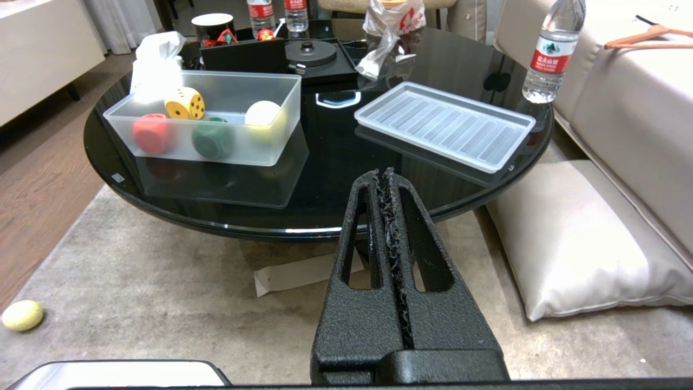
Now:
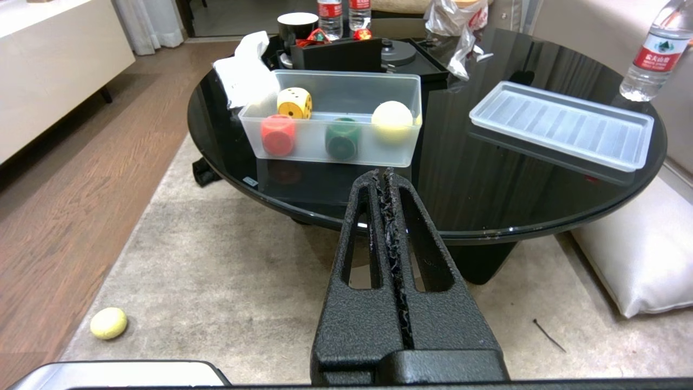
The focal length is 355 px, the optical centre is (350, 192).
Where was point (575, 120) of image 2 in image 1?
[462, 121]
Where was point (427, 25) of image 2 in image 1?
[364, 25]
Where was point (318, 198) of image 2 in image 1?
[173, 195]
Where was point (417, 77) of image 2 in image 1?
[298, 77]
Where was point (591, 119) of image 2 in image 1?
[480, 121]
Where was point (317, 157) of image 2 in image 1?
[190, 156]
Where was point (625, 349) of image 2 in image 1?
[528, 352]
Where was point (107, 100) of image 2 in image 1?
[74, 98]
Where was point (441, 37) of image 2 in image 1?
[374, 38]
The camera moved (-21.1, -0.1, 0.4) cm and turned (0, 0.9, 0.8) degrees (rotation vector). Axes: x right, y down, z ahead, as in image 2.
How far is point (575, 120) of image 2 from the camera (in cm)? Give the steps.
Match in image 1: (462, 121)
Lens distortion: small
With the camera's turn undone = (462, 121) rotated by (0, -0.9, -0.8) degrees = (455, 120)
Parallax in x = 455 - 575 = -120 px
Pixels from centre = 455 - 350 = 105 px
Depth = (focal length · move right - pixels from centre · move ahead) / parallax = (355 · (-21.1) - 105 · 0.4) / (-120) = (-7490.5 - 42) / (-120) = -7532.5 / (-120) = 62.8 cm
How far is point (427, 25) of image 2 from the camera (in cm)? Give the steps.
Match in image 1: (364, 25)
Lens distortion: small
With the camera's turn undone = (364, 25) rotated by (0, -0.9, -0.8) degrees = (356, 25)
Parallax in x = 356 - 427 = -71 px
Pixels from centre = 356 - 350 = 6 px
Depth = (focal length · move right - pixels from centre · move ahead) / parallax = (355 · (-21.1) - 6 · 0.4) / (-71) = (-7490.5 - 2.4) / (-71) = -7492.9 / (-71) = 105.5 cm
